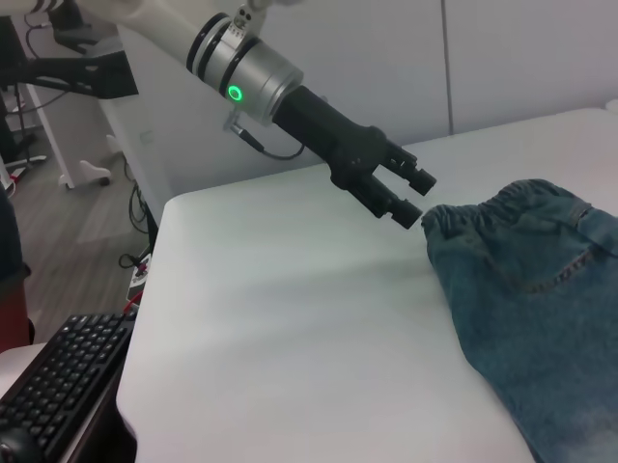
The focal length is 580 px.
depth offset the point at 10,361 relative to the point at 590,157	172 millimetres.
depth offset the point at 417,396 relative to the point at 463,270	-76 millimetres.
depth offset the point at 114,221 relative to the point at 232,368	2091 millimetres.
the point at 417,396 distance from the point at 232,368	140 millimetres.
